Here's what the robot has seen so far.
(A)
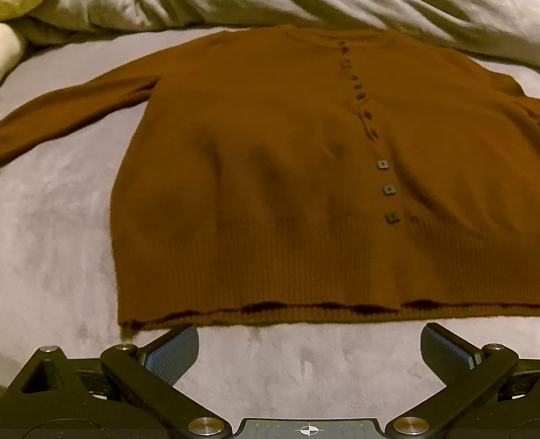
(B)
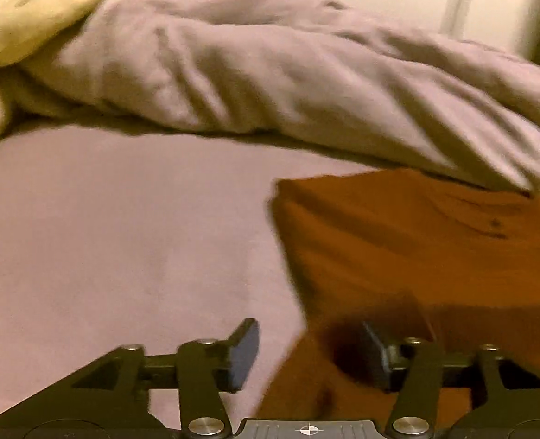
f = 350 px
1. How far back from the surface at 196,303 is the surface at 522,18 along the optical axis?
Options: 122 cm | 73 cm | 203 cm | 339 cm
122 cm
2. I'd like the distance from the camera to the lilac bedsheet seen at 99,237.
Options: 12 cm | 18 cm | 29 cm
29 cm
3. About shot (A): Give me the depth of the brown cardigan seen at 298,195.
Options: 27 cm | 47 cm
27 cm
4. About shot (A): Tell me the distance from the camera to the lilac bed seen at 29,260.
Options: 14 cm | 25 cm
25 cm
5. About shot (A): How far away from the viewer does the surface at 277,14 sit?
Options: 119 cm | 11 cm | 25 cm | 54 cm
54 cm
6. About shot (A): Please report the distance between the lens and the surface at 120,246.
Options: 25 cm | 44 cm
25 cm
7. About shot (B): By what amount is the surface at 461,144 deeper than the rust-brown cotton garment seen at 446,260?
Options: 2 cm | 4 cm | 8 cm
8 cm
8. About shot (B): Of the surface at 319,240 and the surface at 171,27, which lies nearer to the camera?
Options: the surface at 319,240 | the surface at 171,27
the surface at 319,240
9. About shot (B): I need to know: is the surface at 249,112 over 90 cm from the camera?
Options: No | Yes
No
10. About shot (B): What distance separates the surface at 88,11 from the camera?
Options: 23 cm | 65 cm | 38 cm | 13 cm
38 cm
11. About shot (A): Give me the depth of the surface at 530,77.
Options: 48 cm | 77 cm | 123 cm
48 cm
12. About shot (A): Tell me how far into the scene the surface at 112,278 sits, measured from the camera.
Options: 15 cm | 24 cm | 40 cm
24 cm
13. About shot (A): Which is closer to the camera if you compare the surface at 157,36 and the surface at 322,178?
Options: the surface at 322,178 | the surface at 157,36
the surface at 322,178
